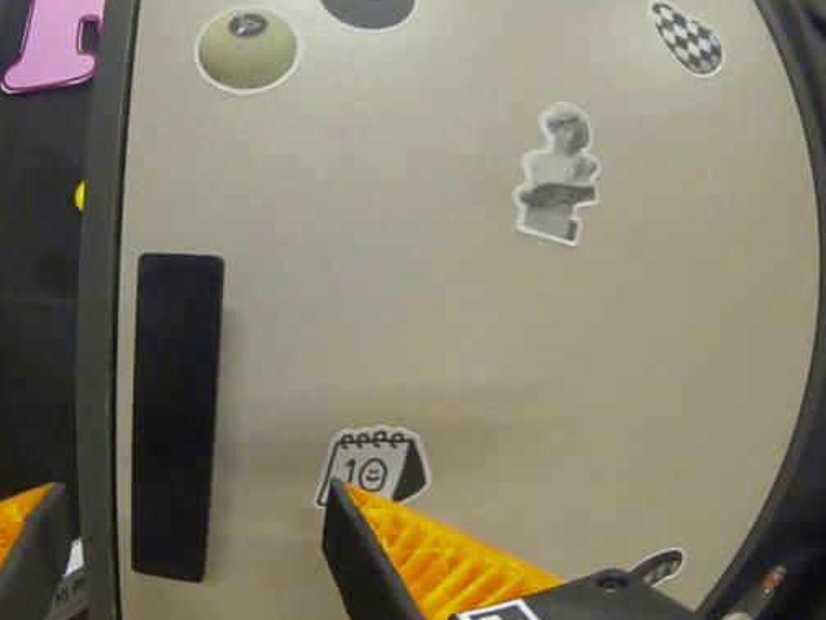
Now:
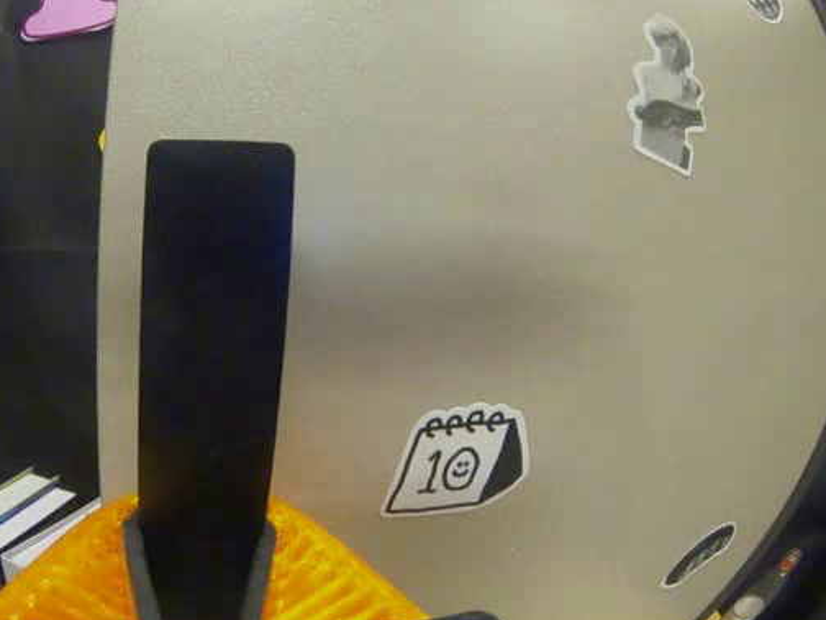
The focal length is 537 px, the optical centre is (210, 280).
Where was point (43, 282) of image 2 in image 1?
[18, 331]
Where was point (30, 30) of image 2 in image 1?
[10, 82]
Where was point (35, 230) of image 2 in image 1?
[11, 280]
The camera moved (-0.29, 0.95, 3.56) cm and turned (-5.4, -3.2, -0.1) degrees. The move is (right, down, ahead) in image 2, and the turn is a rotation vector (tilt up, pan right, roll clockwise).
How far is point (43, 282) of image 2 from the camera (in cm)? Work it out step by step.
Same point in image 1: (18, 331)
Lens distortion: too large to triangulate
Depth by eye ≈ 74.0 cm
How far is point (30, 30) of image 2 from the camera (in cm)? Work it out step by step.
Same point in image 1: (10, 82)
Lens distortion: too large to triangulate
Depth by eye ≈ 77.6 cm
